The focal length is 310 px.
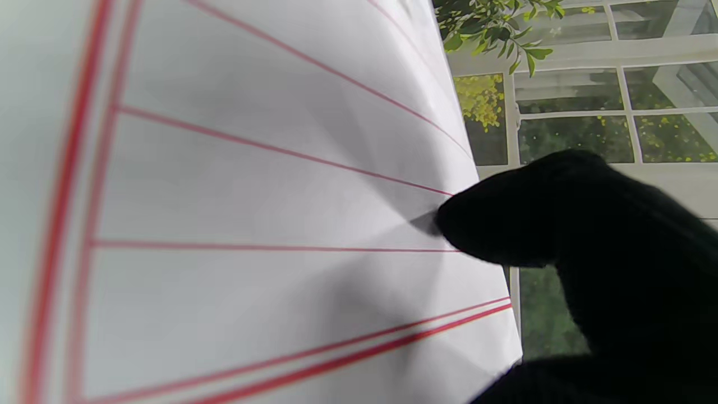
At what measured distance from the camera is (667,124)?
483 millimetres

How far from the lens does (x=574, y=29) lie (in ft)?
1.80

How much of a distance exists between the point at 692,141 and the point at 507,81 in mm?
298

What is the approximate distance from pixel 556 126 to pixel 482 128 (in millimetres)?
120

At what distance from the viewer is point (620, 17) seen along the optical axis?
1.769ft

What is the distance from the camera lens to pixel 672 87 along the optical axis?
19.56 inches

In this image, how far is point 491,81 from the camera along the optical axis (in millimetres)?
537

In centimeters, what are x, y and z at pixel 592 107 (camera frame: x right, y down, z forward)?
(37.6, -15.2, 50.6)

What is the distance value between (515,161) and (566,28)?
0.909ft

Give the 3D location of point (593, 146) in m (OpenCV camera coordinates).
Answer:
(0.366, -0.085, 0.493)

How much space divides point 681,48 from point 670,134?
0.568 ft

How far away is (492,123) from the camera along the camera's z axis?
1.718 feet

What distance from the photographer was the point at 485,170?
51.7 cm

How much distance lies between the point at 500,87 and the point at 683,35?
338mm

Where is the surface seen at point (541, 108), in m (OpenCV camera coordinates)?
(0.295, -0.154, 0.518)

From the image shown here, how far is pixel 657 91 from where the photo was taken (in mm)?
498

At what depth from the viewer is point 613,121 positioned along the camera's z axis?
49.6cm

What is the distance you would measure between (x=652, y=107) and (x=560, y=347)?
0.41 meters
